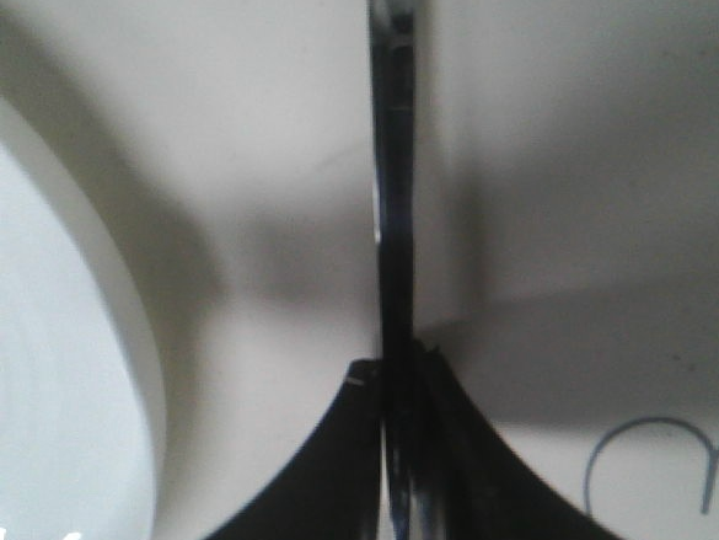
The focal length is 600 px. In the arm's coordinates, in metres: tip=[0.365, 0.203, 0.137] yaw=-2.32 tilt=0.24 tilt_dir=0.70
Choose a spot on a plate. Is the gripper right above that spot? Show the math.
Plate: pixel (80, 377)
Where the gripper would land: (414, 380)
Error right in the image: about -0.080 m
Error up in the image: about -0.008 m
Image right, in the arm's axes = (cos(yaw), sin(yaw)) = (cos(-2.32), sin(-2.32)) = (-0.681, -0.732)
Image up, in the arm's axes = (-sin(yaw), cos(yaw)) = (0.732, -0.681)
Move = error right * image right + error up * image up = -0.080 * (-0.681, -0.732) + (-0.008) * (0.732, -0.681) = (0.049, 0.064) m
Goal = tip + move = (0.365, 0.203) + (0.049, 0.064) = (0.414, 0.267) m
Length of the move = sqrt(0.049^2 + 0.064^2) = 0.081 m
Lined up (within 0.02 m)? 0.081 >= 0.02, so no
